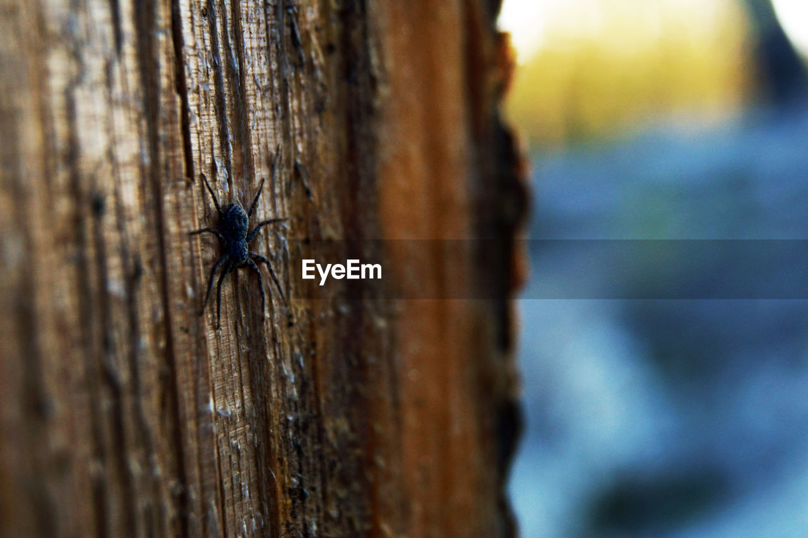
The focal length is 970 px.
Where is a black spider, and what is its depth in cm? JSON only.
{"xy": [236, 246], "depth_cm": 11.5}
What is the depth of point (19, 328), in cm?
9.1
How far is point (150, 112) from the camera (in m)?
0.103
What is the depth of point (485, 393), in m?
0.157
